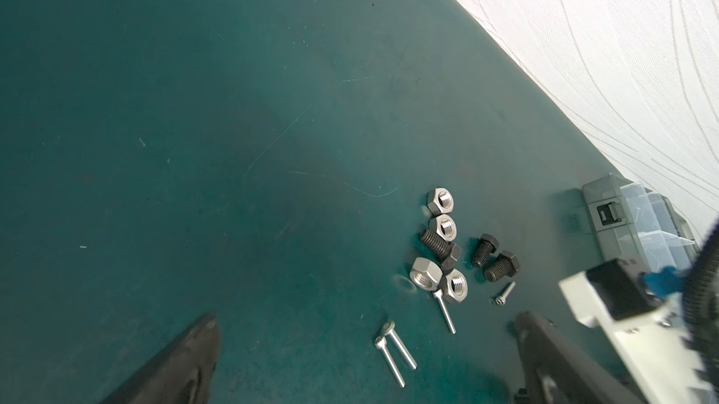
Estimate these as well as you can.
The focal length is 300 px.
Prompt: Is the long thin screw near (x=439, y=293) within 40 centimetres of the gripper fingertips along a straight line?
Response: Yes

Prompt: Would the fingertips end up beyond the silver bolt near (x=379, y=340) if the gripper moved forward exactly 4 centimetres?
Response: No

Prompt: To avoid the silver bolt, does the gripper go right or left?
Response: Left

